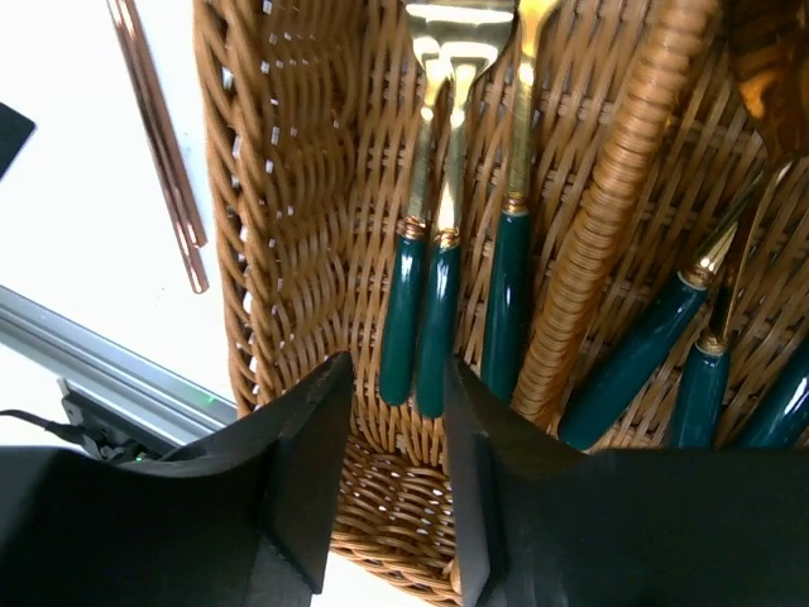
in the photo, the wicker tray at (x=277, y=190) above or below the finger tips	Above.
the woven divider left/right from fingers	Right by 4.5 centimeters.
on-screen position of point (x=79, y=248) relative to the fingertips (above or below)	Above.
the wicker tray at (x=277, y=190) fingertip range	6.3 centimeters.
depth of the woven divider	10.0 centimeters.
